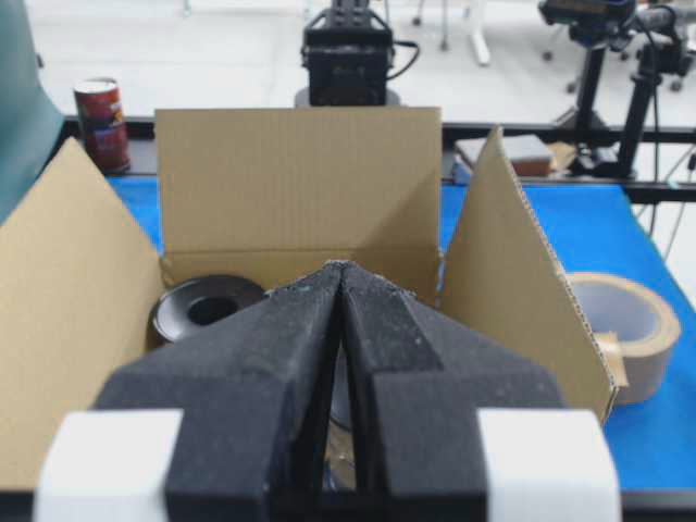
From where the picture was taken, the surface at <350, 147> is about 472 millimeters away.
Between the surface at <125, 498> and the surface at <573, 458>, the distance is 42 millimeters.
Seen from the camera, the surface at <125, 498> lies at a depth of 63 millimeters.
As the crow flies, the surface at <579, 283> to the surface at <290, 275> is 212 millimeters.
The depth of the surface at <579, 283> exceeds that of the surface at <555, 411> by 437 millimeters.
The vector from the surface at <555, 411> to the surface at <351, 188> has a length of 418 millimeters.
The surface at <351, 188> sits 484 millimeters from the camera.
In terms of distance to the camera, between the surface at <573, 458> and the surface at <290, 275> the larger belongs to the surface at <290, 275>.
